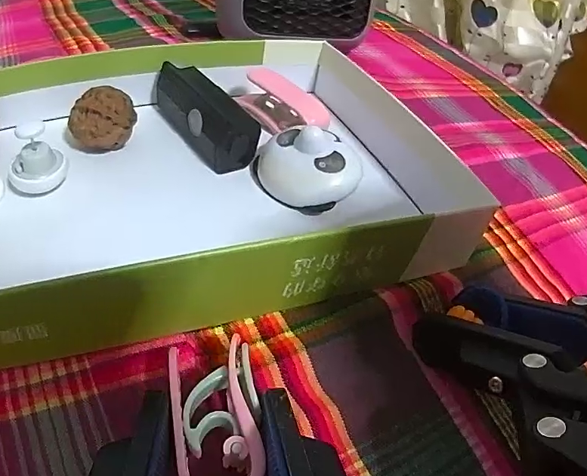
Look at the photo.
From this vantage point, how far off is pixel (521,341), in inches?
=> 4.6
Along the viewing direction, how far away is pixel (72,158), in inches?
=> 7.5
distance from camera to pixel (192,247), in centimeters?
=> 16.6
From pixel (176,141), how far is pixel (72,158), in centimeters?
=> 4.9
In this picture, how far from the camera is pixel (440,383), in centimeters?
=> 14.6
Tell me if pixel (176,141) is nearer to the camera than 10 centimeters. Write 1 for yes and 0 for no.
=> 0
